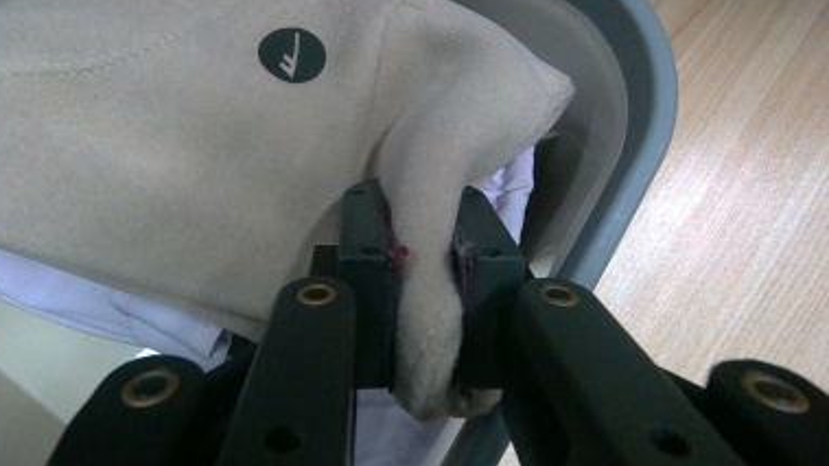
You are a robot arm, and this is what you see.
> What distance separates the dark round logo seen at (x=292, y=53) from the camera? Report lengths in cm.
13.2
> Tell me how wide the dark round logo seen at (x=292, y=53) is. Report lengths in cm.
1.9
